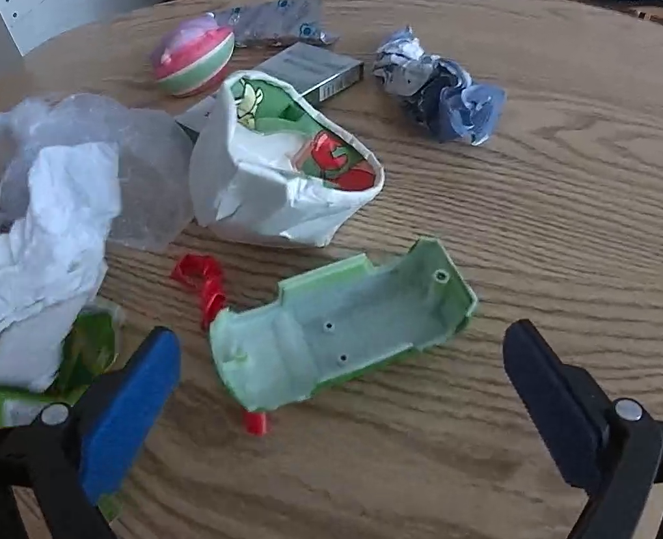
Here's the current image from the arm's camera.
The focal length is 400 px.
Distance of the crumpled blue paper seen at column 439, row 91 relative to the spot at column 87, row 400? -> 0.170 m
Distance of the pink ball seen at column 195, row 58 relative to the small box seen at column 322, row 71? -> 0.083 m
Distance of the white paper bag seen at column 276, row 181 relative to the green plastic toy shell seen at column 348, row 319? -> 0.051 m
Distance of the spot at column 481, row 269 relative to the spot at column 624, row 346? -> 0.064 m
